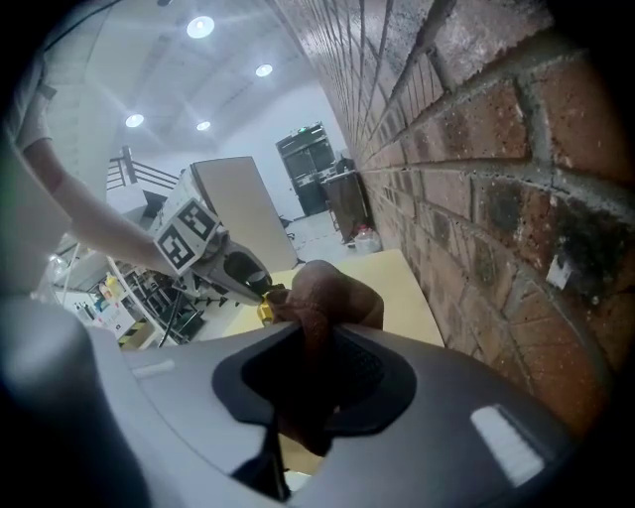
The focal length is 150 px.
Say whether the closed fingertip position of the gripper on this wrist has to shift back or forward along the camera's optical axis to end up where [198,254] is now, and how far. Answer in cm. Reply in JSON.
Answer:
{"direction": "forward", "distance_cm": 5.7}

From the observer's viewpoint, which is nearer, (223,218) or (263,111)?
(223,218)

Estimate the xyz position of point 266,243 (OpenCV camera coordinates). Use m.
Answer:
(-0.686, -0.052, 1.976)

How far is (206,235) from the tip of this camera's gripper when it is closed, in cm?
18.3

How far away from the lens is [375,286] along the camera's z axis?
1.345ft

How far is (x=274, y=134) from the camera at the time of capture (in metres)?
4.383

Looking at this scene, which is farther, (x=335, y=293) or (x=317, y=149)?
(x=317, y=149)

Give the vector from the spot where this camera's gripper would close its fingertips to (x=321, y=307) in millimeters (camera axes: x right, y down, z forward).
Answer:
(11, -11, -6)

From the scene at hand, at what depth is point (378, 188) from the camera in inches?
28.12

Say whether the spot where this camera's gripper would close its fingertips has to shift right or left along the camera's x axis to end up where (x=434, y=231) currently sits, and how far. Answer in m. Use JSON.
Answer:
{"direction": "right", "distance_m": 0.200}

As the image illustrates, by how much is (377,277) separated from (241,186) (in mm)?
1925

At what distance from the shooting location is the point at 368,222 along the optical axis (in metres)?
1.975

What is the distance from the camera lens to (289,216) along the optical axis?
5.684 metres

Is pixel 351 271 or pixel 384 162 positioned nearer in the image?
pixel 384 162

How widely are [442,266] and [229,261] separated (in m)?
0.360

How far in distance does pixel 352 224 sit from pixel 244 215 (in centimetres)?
140.1

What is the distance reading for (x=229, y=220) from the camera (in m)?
1.546

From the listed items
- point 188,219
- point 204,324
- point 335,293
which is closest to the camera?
point 335,293

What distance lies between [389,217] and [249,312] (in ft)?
2.329

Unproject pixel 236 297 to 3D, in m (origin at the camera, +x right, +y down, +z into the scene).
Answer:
(-0.130, 0.081, 0.219)

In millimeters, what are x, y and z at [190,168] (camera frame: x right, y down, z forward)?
(-1336, -835, 1186)

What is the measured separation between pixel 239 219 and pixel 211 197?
404mm

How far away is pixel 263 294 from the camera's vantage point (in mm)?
242

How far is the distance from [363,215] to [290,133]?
4497 millimetres

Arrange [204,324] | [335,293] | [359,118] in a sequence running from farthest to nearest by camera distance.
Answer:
1. [204,324]
2. [359,118]
3. [335,293]

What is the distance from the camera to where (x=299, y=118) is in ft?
13.377

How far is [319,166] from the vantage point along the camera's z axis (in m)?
4.860
